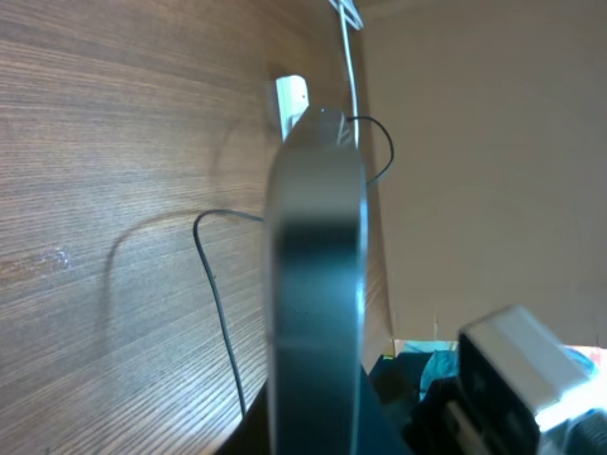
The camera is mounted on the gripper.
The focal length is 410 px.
**Question:** What is the distance between the camera and the surface at (455, 106)?
A. 85.2 centimetres
B. 40.3 centimetres
**Answer:** A.

**Question:** Which one is less deep in the scene, the surface at (551, 197) or the surface at (483, 405)?
A. the surface at (483, 405)
B. the surface at (551, 197)
**Answer:** A.

**Question:** Find which of the surface at (187, 369) and the surface at (601, 249) lies farther from the camera.
A. the surface at (601, 249)
B. the surface at (187, 369)
**Answer:** A.

**Question:** i need the depth for the surface at (158, 43)
A. 24.4 centimetres
B. 39.5 centimetres
**Answer:** B.

**Question:** what is distance between the surface at (483, 405) and the surface at (519, 384)
A. 16.3 centimetres
B. 8.6 centimetres
C. 4.5 centimetres
D. 2.4 centimetres
**Answer:** C.

**Question:** Give the depth of the surface at (519, 384) relative to the camera.
A. 12.5 centimetres
B. 20.8 centimetres
**Answer:** A.

**Question:** Give the 3D distance separating the surface at (455, 106) and the surface at (158, 43).
A. 30.0 centimetres
B. 65.3 centimetres
C. 6.3 centimetres
D. 13.8 centimetres
**Answer:** B.

**Question:** How far are the surface at (187, 369) and the surface at (601, 249) from each other?
A. 80.0 centimetres
B. 116.5 centimetres
**Answer:** A.

